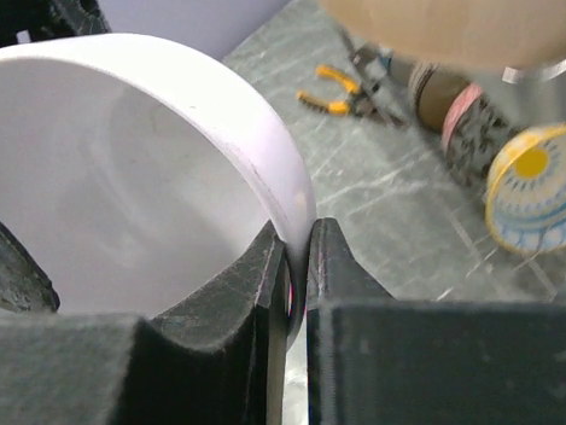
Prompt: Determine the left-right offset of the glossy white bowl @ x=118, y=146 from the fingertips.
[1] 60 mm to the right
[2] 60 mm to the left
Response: 2

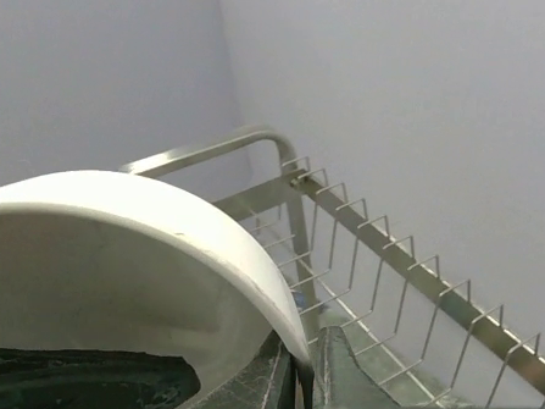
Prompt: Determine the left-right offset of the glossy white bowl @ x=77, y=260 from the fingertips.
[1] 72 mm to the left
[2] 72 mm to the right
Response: 1

